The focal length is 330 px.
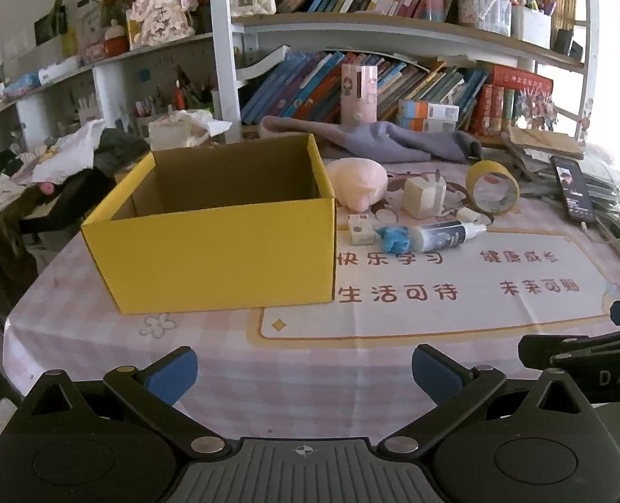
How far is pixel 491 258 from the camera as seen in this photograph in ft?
1.322

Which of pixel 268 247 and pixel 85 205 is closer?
pixel 268 247

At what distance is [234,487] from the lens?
0.045m

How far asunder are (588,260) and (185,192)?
665mm

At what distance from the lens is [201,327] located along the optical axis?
0.319 metres

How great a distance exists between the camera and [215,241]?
0.291m

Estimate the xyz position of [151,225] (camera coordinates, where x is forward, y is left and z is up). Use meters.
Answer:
(0.273, 0.143, 0.025)

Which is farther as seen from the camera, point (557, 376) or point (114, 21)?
point (114, 21)

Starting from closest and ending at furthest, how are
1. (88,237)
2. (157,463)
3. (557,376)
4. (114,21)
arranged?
(157,463) < (557,376) < (88,237) < (114,21)

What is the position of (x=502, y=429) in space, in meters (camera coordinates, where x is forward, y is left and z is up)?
(0.056, -0.043, -0.039)

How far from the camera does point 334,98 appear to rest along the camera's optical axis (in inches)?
30.67

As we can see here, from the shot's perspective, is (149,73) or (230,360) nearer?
(230,360)

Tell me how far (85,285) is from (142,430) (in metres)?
0.418

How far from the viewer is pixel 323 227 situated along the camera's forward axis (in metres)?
0.291

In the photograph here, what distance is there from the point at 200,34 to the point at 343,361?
829 millimetres

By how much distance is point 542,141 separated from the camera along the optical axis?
0.594 meters

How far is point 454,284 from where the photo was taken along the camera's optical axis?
1.193 feet

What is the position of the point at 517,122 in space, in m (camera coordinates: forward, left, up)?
(0.715, -0.560, 0.357)

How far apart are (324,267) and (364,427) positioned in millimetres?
181

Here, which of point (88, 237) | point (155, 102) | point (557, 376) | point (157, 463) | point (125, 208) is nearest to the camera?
point (157, 463)

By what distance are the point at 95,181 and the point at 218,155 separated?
0.441 m

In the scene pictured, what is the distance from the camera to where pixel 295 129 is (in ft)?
2.272

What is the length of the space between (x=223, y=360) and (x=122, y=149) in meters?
0.692
